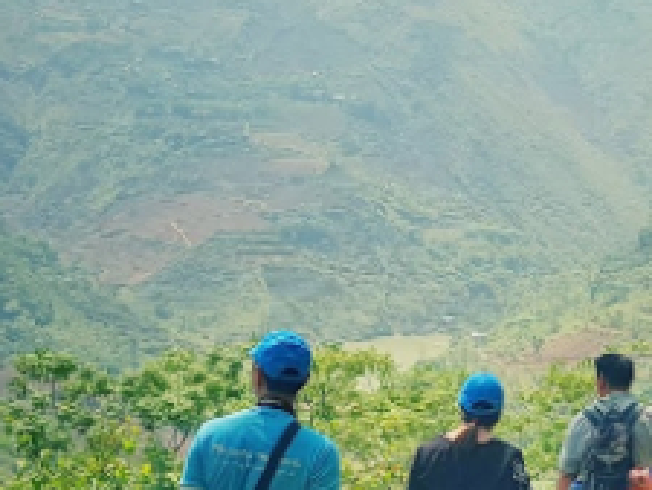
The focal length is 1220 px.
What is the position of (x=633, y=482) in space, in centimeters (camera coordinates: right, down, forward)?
(174, 135, 668)

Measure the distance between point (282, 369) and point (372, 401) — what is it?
30.2 feet

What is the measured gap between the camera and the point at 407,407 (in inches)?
544

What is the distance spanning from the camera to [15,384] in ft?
28.8

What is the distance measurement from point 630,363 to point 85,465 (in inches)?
133

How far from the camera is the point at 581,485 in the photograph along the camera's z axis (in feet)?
22.7

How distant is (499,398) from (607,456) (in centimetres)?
144

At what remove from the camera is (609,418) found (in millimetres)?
6780

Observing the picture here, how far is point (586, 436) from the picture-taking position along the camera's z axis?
6837 millimetres

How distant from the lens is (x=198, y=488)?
4.73 m

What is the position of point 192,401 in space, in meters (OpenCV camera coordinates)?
(-1.23, 1.52, 12.15)

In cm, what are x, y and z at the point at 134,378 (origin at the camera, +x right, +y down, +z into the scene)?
(-178, 128, 1216)

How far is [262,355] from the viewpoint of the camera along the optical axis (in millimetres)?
4795

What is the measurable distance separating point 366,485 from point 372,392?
11.2ft

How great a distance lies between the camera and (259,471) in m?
4.64

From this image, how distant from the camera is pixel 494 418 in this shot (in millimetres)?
5682
